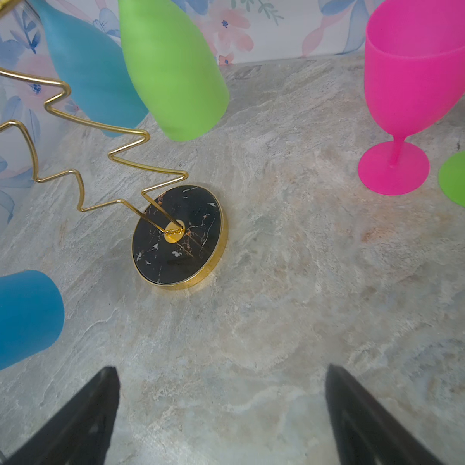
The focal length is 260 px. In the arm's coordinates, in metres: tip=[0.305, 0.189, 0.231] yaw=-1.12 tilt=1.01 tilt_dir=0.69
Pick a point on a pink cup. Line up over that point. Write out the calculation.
Pink cup: pixel (428, 39)
Going straight down, the gripper lands at: (292, 381)
Gap right in the image ≈ 0.165 m
Gap up in the image ≈ 0.241 m
Image right, in the arm's axes = (cos(yaw), sin(yaw)) = (cos(-1.12), sin(-1.12)) = (0.436, -0.900)
Image up, in the arm's axes = (-sin(yaw), cos(yaw)) = (0.900, 0.436)
Move = gap right × image right + gap up × image up = 0.165 × (0.436, -0.900) + 0.241 × (0.900, 0.436) = (0.289, -0.043) m
Target = tip + move = (0.305, 0.189) + (0.289, -0.043) = (0.594, 0.146) m
Distance to move = √(0.289² + (-0.043)²) = 0.292 m
Lined up before moving (within 0.02 m)? 0.292 ≥ 0.02, so no
